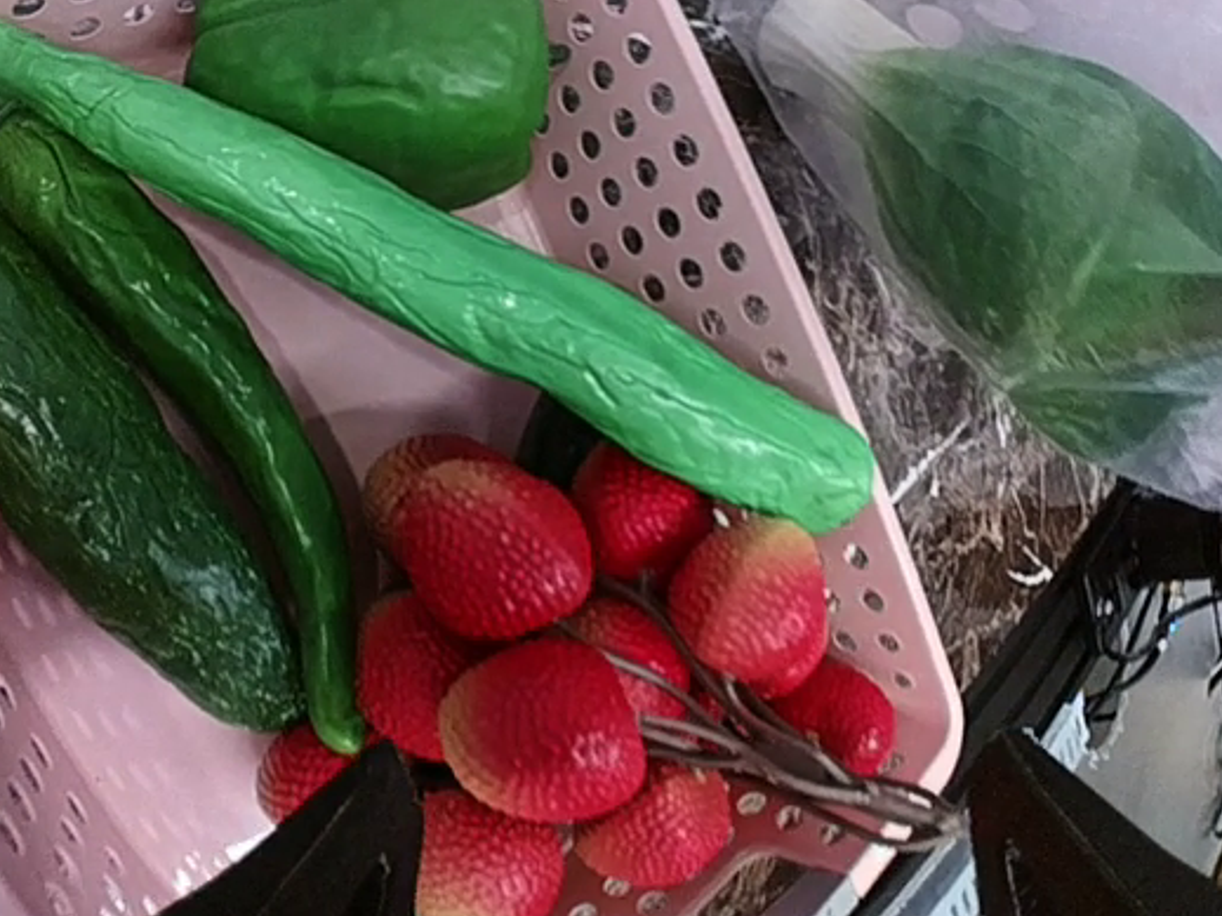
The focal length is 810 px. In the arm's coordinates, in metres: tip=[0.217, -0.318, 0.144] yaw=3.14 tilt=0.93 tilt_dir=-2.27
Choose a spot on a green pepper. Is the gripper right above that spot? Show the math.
Green pepper: at (382, 36)
Going straight down, the gripper lands at: (490, 714)
Offset right in the picture ≈ -0.029 m
Offset up in the picture ≈ 0.134 m
Picture right, in the arm's axes = (cos(yaw), sin(yaw)) = (cos(3.14), sin(3.14)) = (-1.000, 0.002)
Picture up, in the arm's axes = (-sin(yaw), cos(yaw)) = (-0.002, -1.000)
Move = offset right · picture right + offset up · picture up = -0.029 · (-1.000, 0.002) + 0.134 · (-0.002, -1.000) = (0.029, -0.134) m
New position = tip + move = (0.217, -0.318) + (0.029, -0.134) = (0.246, -0.452) m
Length of the move = √(0.029² + (-0.134)²) = 0.137 m
Lined up (within 0.02 m)? 0.137 ≥ 0.02, so no
